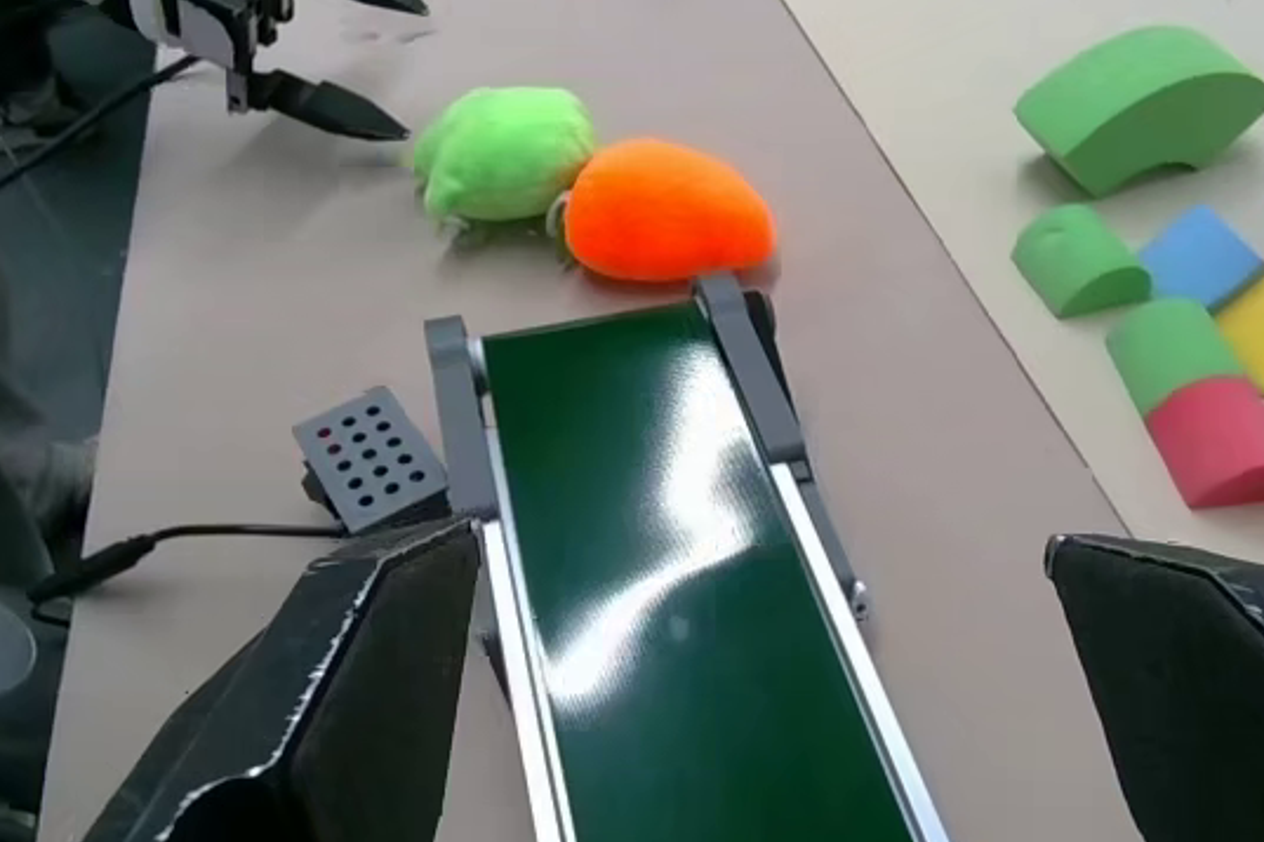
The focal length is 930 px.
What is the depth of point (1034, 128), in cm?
46.7
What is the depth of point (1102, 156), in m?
0.46
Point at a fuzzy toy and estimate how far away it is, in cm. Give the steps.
Pixel: (509, 146)
Edges: (503, 88), (503, 219)
Size in the image = 219 - 88 = 131 px
Actual size ≈ 6.4 cm
Depth = focal length · actual size / size in the image = 930 · 6.4 / 131 = 45.4 cm
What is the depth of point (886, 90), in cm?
55.3
